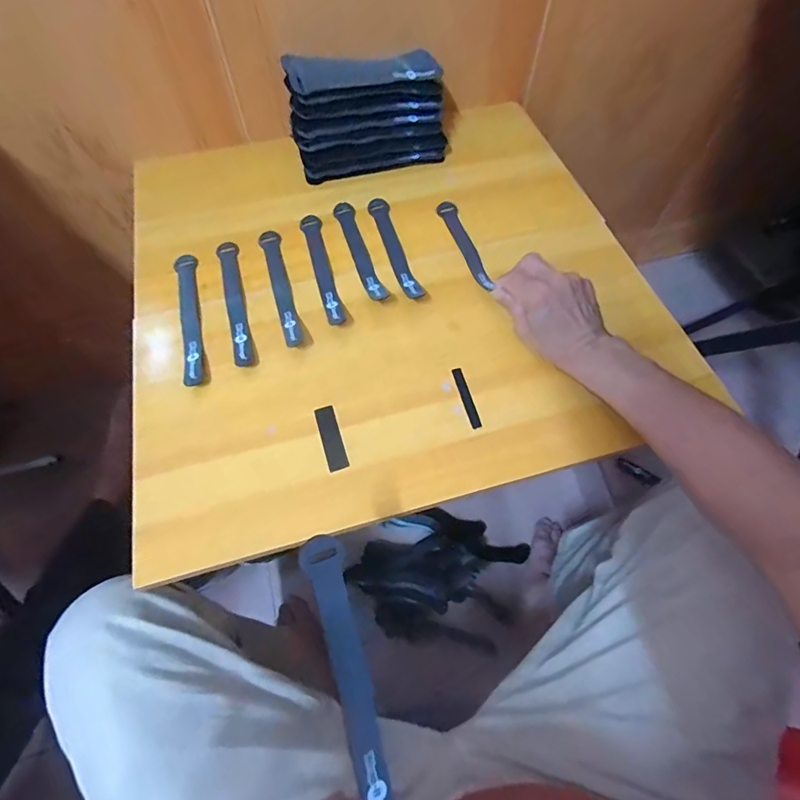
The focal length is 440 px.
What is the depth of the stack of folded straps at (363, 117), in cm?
59.7
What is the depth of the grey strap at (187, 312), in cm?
50.6
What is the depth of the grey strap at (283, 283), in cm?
52.2
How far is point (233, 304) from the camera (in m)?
0.512
